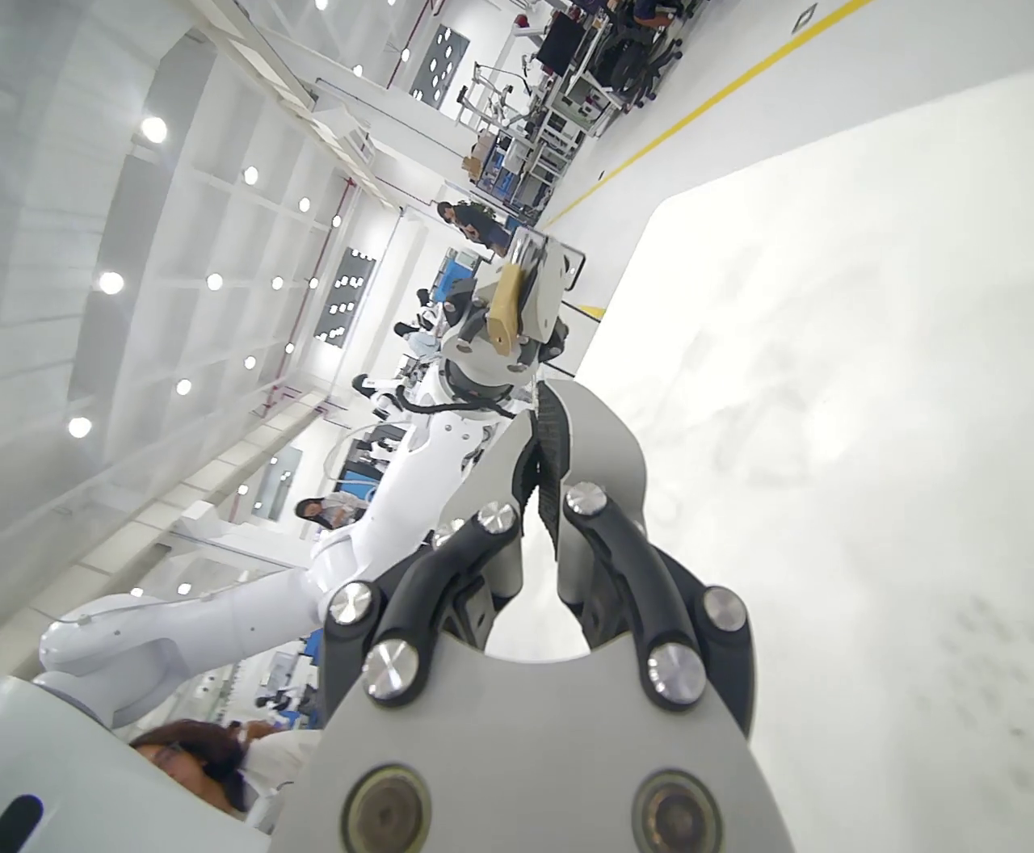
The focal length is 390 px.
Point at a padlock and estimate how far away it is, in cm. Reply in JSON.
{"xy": [506, 312], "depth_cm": 19.9}
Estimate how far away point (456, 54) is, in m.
5.22
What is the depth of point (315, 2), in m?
3.85
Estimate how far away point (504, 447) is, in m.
0.11
